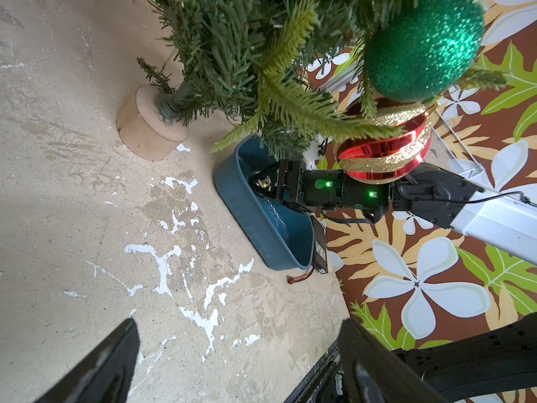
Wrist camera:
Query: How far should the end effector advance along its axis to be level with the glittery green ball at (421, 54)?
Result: 9 centimetres along the approach axis.
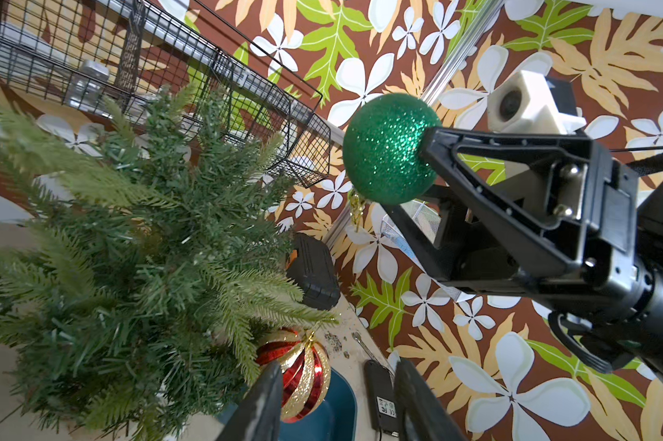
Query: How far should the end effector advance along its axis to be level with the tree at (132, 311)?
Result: 9 centimetres along the approach axis.
